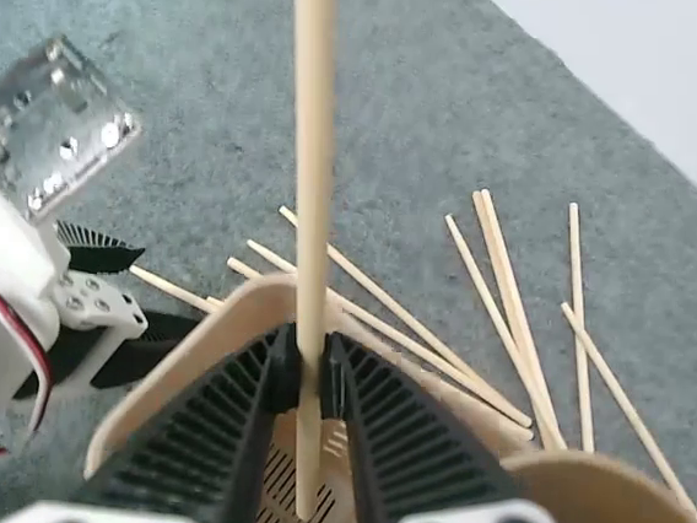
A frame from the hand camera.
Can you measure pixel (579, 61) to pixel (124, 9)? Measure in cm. 39.7 centimetres
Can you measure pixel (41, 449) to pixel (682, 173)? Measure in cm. 48.3 centimetres
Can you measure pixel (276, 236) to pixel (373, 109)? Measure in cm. 14.2 centimetres
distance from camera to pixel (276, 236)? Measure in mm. 353 millimetres
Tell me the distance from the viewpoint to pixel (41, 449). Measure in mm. 297 millimetres
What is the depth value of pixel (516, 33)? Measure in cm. 50.2 centimetres
